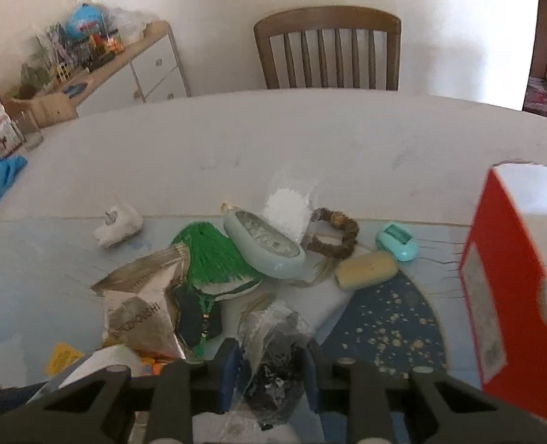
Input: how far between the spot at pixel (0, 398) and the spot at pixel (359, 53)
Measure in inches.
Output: 46.6 in
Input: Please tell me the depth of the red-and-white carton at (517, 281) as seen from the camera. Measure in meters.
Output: 0.166 m
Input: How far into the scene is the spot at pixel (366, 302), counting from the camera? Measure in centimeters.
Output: 26.7 cm
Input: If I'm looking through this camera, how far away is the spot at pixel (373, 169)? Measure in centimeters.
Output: 38.4 cm
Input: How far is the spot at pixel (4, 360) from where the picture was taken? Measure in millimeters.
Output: 269 mm
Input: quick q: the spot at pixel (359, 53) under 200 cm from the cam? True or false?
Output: True
